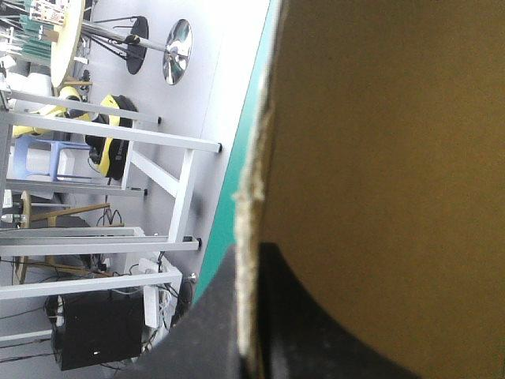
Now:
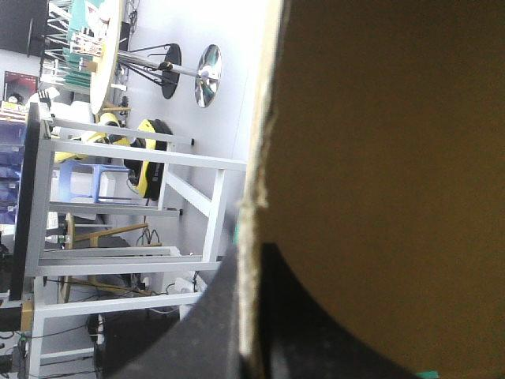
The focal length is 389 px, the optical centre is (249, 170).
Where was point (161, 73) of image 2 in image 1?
[126, 46]
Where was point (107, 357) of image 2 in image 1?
[67, 339]
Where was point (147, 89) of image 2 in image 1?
[110, 63]
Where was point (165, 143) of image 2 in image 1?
[130, 120]
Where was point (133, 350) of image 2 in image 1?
[95, 332]
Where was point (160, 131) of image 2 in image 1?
[125, 108]
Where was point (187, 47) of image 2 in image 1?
[155, 21]
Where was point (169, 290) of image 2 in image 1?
[132, 270]
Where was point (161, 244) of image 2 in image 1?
[123, 224]
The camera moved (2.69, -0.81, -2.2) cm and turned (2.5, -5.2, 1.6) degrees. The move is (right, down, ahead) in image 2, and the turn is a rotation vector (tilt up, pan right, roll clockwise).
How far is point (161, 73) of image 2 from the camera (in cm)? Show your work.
Match in image 1: (126, 46)
Lens distortion: small
Without the rotation = (126, 46) rotated by (-2.5, 5.2, -1.6) degrees = (162, 70)
Disparity in y = 70 − 73 = -3 px, too small to triangulate
Depth ≈ 415.3 cm
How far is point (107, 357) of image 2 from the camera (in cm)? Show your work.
Match in image 1: (67, 339)
Lens distortion: small
Without the rotation = (67, 339) rotated by (-2.5, 5.2, -1.6) degrees = (110, 357)
Disparity in x = 110 − 107 = 3 px, too small to triangulate
Depth ≈ 214.7 cm
